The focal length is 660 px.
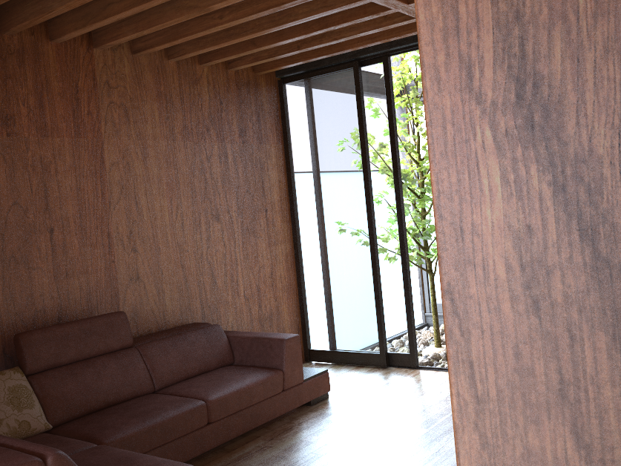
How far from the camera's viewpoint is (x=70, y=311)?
3728 millimetres

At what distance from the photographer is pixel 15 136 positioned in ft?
11.6

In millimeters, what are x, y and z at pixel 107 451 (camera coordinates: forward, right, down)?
(2770, -838, 901)

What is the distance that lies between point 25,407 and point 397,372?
8.27 ft

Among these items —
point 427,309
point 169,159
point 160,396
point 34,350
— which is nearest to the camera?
point 34,350

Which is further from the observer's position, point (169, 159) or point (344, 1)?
point (169, 159)

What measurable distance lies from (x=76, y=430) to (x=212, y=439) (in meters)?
0.69

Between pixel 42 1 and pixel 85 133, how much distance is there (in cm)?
83

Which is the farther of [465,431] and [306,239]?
[306,239]

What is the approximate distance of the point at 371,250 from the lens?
4844mm

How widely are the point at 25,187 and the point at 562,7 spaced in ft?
12.1

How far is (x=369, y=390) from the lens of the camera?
434cm

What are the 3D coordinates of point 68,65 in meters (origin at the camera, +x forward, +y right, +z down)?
(3.79, -1.38, -0.95)

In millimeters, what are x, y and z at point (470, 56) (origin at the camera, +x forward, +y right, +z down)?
(283, 70, -77)

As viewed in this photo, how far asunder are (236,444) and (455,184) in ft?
11.6

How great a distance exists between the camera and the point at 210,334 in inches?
163

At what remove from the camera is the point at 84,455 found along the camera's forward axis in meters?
2.75

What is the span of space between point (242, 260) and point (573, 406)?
4594 millimetres

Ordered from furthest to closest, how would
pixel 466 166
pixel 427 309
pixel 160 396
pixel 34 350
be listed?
pixel 427 309, pixel 160 396, pixel 34 350, pixel 466 166

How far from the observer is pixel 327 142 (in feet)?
16.5

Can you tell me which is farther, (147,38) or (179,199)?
(179,199)

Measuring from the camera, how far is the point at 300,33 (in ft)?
13.2

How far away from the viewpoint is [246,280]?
15.9 feet
